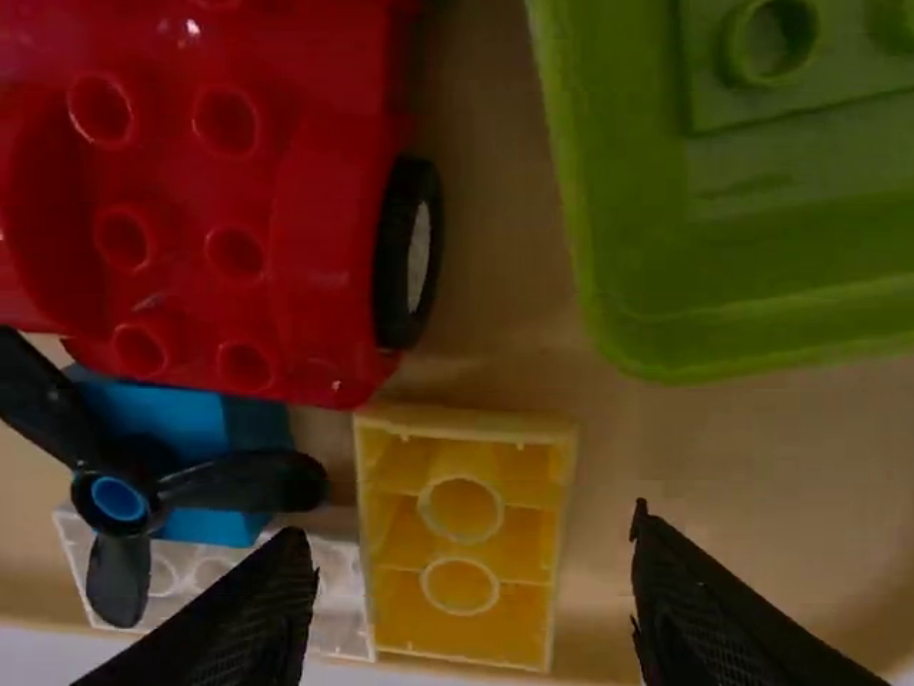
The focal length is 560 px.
Operator: Before grasping the adjoining white brick at (330, 595), does the gripper need to go left? Reply YES or NO.
Robot: YES
Operator: Camera distance of the adjoining white brick at (330, 595)? Answer in a sentence.
Robot: The depth at the adjoining white brick at (330, 595) is 112mm.
